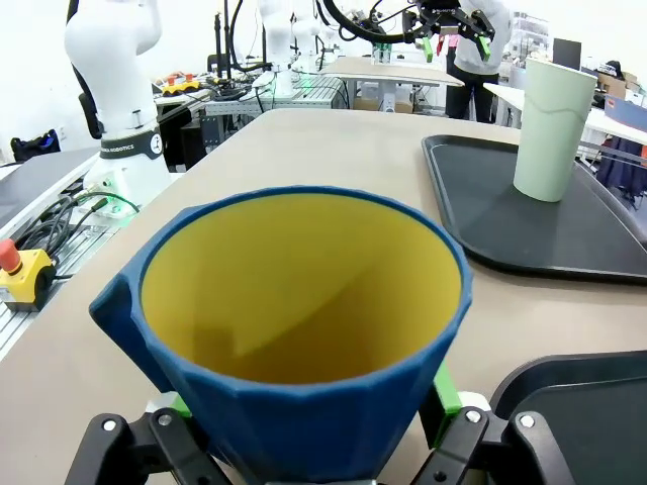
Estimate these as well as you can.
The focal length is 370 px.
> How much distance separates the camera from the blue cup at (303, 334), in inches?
It's roughly 5.6 inches from the lens.
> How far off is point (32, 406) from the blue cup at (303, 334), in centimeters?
I get 18.2 centimeters.
